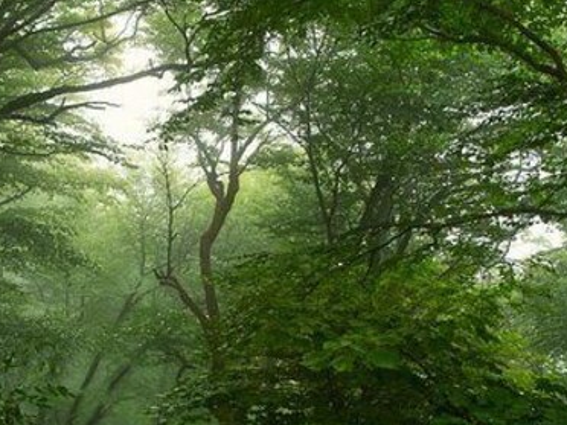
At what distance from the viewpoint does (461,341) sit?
17.8 feet

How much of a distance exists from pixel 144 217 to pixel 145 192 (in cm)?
99

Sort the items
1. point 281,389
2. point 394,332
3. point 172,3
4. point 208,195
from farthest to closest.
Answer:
point 208,195, point 172,3, point 281,389, point 394,332

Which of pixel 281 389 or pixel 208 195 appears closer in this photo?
pixel 281 389

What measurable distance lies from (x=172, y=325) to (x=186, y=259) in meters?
11.1

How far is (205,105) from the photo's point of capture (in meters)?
7.28

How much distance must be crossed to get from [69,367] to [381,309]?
28269 mm

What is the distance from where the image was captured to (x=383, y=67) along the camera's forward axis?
39.0 ft

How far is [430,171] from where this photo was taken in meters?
13.0

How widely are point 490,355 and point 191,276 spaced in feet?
74.3

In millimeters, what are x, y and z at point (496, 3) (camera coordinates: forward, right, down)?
(6029, 1633, -1625)

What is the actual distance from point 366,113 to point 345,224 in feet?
9.94

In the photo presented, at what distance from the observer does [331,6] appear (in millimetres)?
5923

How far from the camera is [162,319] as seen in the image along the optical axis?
16.4 meters

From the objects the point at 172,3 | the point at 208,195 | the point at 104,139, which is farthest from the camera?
the point at 208,195

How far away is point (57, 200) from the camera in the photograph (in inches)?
1354

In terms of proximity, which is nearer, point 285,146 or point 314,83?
point 314,83

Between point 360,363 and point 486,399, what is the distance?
86 centimetres

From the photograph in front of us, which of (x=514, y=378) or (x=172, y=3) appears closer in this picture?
(x=514, y=378)

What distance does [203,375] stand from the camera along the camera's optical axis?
6071 mm

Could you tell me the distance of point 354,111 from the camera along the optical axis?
1339 cm

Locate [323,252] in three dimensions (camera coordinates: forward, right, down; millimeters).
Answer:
(5870, 309, 335)

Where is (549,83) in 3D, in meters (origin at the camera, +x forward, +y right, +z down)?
(5.74, 1.95, -0.95)
